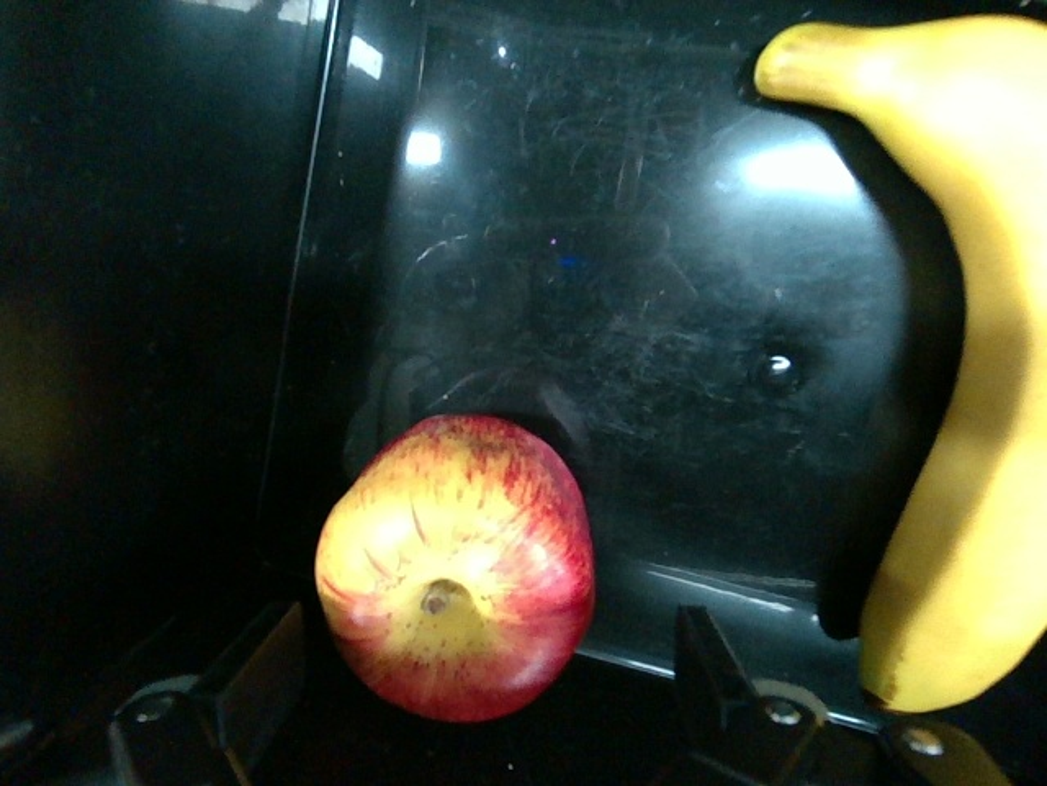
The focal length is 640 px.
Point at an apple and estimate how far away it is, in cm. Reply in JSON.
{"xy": [455, 582], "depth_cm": 14.2}
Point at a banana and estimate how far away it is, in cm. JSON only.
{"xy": [951, 90], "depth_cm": 14.3}
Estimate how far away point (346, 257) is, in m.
0.191
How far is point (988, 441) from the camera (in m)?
0.156
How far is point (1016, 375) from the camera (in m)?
0.150
